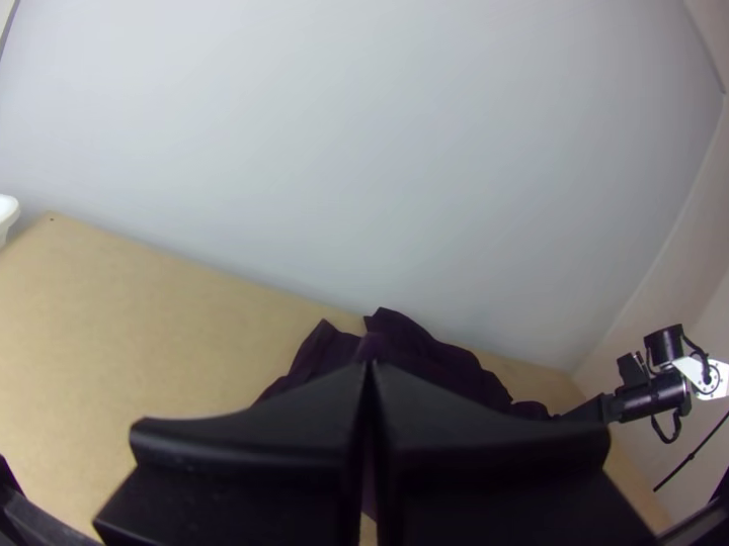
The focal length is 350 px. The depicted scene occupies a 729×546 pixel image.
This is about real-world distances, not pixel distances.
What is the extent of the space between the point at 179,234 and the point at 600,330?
126.3 cm

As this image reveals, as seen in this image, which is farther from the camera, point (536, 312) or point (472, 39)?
point (536, 312)

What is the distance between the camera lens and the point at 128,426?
0.729 ft

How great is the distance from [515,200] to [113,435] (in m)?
0.757

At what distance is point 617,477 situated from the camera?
1.542 feet

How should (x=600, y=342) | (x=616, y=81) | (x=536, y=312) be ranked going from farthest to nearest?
(x=600, y=342), (x=536, y=312), (x=616, y=81)

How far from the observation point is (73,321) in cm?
26.6

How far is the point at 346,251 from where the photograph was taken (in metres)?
0.651

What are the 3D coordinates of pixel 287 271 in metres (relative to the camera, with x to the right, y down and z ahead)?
(-0.145, -0.003, 0.644)

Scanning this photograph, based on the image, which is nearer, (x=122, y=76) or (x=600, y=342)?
(x=122, y=76)

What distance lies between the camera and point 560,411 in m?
0.619

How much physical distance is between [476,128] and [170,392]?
2.039 ft

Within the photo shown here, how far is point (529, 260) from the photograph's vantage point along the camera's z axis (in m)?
0.763

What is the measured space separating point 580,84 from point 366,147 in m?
0.500

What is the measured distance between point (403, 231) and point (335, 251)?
0.438 ft

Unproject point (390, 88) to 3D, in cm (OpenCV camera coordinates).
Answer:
(4.2, -30.6, 52.0)

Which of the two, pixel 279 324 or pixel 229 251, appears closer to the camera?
pixel 279 324

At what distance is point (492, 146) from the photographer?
23.83 inches

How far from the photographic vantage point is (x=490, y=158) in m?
0.617

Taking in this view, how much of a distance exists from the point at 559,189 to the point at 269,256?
0.635 m

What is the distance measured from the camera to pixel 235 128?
0.503 m

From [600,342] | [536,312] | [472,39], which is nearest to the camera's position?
[472,39]

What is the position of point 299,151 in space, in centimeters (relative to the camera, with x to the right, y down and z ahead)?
(-10.8, -20.1, 54.5)
